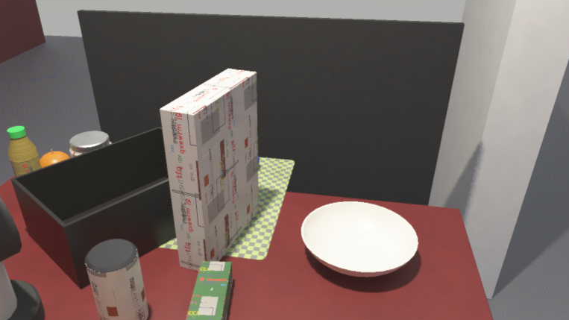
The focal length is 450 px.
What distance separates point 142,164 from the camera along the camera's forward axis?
943 millimetres

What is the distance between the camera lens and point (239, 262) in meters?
0.756

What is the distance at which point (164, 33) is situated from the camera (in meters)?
1.193

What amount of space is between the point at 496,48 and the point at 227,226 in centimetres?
108.7

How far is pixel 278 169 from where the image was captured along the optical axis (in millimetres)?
1041

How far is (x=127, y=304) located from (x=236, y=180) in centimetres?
26.7

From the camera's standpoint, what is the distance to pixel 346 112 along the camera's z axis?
121.5cm

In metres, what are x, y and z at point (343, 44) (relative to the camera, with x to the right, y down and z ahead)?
(0.145, -0.285, 1.135)

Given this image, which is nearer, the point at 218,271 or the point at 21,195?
the point at 218,271

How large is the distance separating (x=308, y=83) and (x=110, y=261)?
2.493 ft

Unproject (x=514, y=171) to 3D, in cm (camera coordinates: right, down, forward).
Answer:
(74.9, 4.0, 151.0)

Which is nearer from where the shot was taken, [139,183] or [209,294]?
[209,294]

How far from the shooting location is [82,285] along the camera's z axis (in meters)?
0.693

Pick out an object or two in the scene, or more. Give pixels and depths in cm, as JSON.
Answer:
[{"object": "can", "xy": [117, 286], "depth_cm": 57.5}, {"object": "box", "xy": [212, 164], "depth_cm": 67.4}, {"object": "bowl", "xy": [359, 239], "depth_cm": 81.3}]

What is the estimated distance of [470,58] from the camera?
1.717 meters

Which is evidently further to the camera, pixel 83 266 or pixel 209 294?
pixel 83 266

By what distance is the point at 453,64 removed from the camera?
1.116 metres

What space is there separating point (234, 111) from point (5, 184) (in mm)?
600
